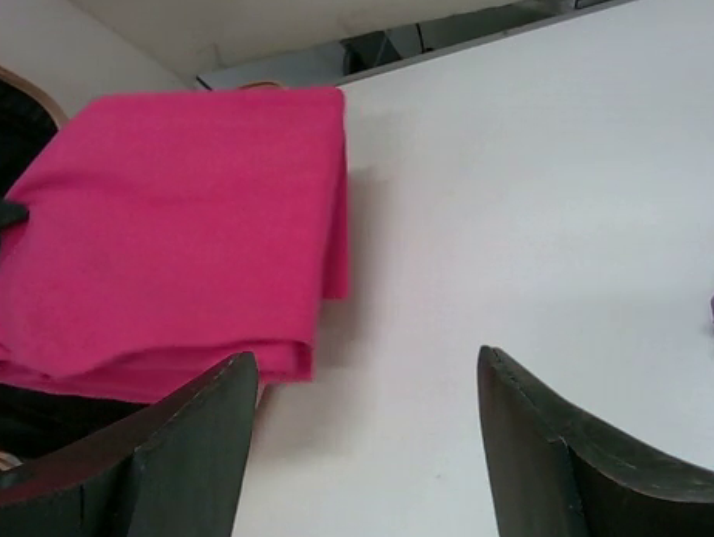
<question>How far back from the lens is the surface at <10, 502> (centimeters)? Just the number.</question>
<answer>6</answer>
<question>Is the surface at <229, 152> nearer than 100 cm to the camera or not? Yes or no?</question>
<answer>yes</answer>
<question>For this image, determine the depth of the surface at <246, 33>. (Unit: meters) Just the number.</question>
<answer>0.85</answer>
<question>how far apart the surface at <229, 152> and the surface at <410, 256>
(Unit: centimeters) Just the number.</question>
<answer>18</answer>
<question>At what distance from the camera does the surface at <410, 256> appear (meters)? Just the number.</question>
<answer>0.54</answer>
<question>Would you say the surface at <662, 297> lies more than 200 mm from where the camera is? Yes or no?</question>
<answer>yes</answer>
